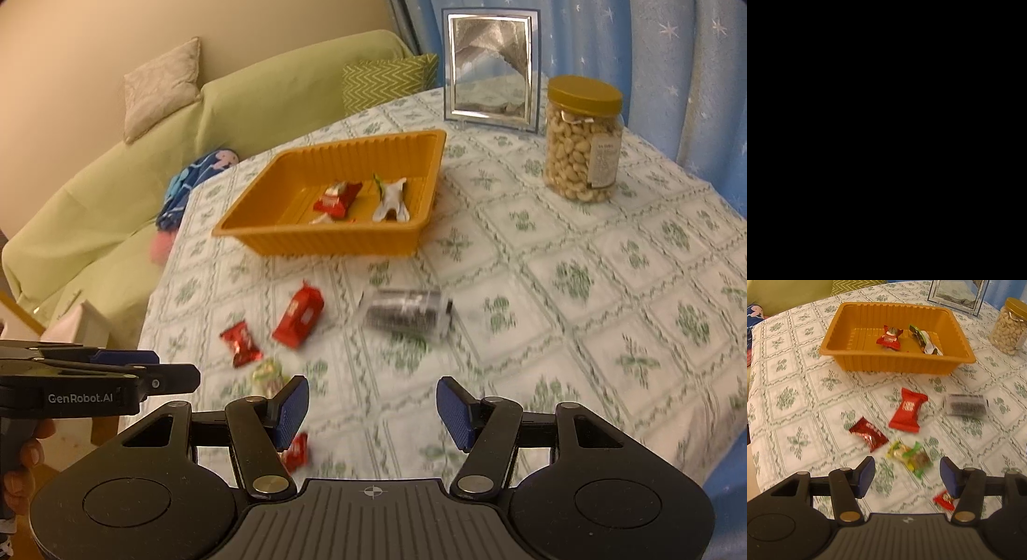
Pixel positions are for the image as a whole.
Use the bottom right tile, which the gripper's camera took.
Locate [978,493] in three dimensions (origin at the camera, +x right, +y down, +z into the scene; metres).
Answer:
(0.038, 0.031, 0.072)

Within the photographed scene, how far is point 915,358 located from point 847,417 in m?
0.149

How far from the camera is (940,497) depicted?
0.771 ft

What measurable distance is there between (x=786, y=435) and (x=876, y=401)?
160 mm

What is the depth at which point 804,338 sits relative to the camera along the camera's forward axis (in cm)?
42.2

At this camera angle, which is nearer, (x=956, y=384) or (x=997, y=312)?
(x=956, y=384)

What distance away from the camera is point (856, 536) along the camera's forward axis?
0.052m

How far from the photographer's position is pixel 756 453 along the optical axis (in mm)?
263

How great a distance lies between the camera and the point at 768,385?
33.5cm

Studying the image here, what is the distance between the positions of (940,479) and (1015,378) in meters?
0.311

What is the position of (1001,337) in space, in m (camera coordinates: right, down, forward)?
(0.293, -0.216, 0.413)

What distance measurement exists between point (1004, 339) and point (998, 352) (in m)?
0.042

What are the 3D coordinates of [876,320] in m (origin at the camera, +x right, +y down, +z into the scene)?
(-0.031, -0.239, 0.433)

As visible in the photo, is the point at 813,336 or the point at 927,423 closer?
the point at 927,423

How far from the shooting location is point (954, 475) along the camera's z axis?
0.101 metres

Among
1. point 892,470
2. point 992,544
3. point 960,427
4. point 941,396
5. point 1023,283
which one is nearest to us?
point 992,544

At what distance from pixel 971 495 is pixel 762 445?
12.12 inches

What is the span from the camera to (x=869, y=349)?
0.402 meters

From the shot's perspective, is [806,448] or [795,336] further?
[795,336]

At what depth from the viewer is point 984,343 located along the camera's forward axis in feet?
1.466

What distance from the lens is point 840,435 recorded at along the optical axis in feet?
0.946

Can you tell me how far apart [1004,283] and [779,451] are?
95.1 centimetres

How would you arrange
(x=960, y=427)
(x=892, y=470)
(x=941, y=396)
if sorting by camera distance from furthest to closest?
(x=941, y=396) → (x=960, y=427) → (x=892, y=470)
